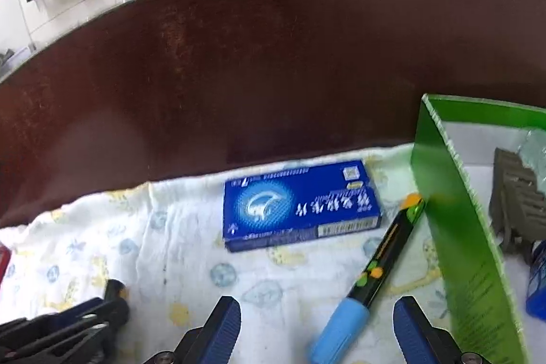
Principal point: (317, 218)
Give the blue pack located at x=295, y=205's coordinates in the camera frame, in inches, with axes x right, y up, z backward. (-0.5, 0.5, -7.4)
